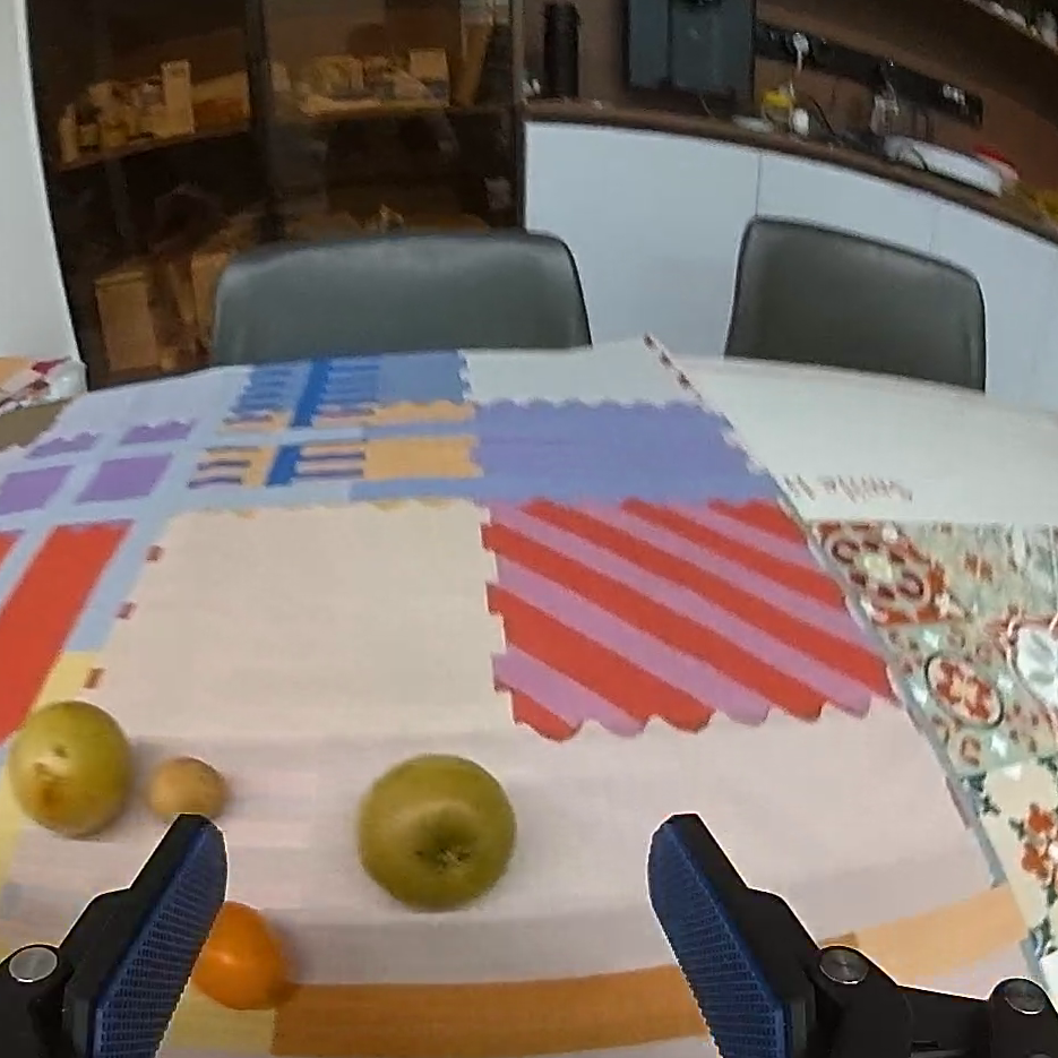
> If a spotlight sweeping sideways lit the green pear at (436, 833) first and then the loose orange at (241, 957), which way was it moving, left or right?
left
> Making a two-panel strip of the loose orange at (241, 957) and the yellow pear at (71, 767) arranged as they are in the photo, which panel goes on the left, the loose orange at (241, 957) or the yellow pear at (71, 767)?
the yellow pear
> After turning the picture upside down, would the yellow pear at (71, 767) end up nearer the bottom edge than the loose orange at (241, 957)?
yes
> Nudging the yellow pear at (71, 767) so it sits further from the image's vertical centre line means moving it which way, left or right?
left
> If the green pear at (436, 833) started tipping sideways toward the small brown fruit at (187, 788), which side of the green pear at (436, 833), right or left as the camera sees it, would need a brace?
left
